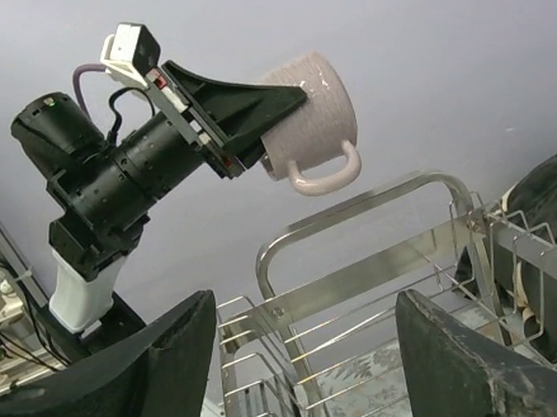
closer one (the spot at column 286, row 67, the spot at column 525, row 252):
The spot at column 525, row 252
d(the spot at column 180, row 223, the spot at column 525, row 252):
56.1cm
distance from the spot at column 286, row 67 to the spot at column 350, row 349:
61.0cm
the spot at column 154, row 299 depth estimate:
84.5cm
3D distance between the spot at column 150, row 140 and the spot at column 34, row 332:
54.8cm
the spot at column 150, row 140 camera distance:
41.6cm
